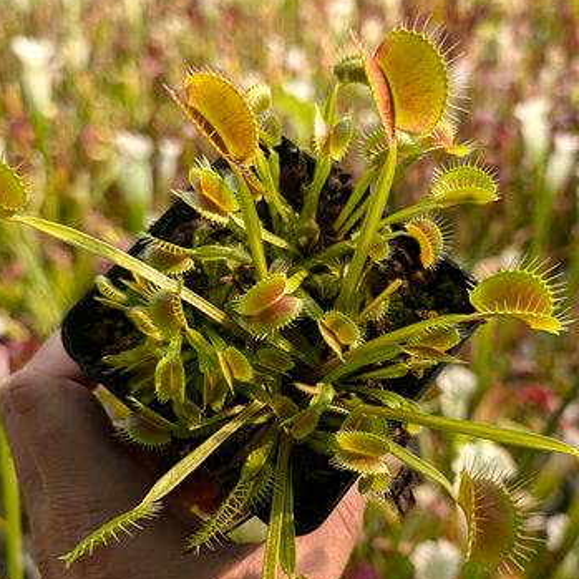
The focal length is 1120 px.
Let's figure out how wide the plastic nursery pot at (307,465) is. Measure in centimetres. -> 10.7 centimeters
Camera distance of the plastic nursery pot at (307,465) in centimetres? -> 30.9 centimeters
